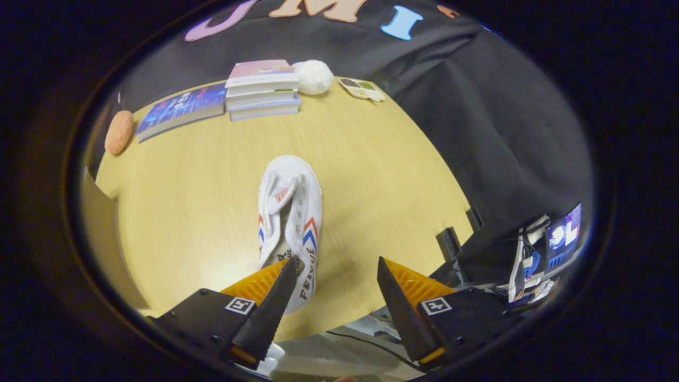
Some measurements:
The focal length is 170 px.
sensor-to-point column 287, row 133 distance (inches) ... 13.0
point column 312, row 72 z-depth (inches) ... 13.0
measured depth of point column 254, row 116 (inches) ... 12.6
